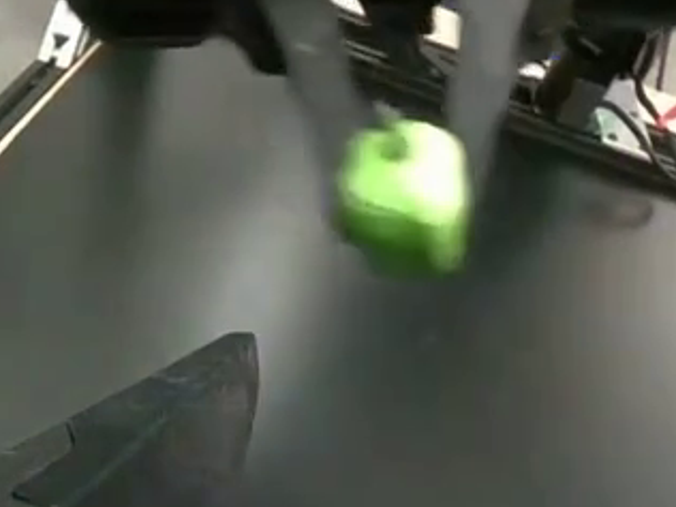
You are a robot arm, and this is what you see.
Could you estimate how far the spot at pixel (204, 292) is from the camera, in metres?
About 0.385 m.
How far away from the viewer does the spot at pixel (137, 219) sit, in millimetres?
That's 410 mm.
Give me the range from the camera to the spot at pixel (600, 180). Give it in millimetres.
Close to 564 mm.
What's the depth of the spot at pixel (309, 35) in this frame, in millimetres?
164 mm from the camera.
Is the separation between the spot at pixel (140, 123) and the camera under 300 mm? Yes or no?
No
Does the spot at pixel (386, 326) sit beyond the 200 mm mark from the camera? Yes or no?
Yes
